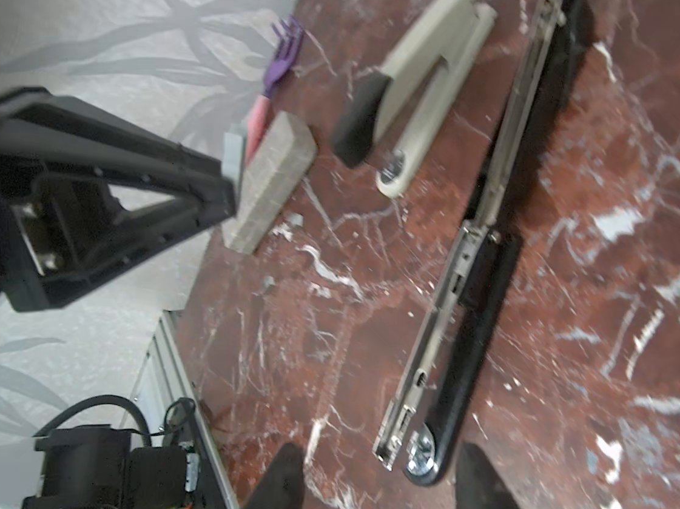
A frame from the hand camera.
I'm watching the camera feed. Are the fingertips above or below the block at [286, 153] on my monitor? Below.
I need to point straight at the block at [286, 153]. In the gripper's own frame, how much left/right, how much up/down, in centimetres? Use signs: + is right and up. (-8.9, -4.4)
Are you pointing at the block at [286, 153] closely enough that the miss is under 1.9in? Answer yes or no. No.
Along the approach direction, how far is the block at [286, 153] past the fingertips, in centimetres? 36.7
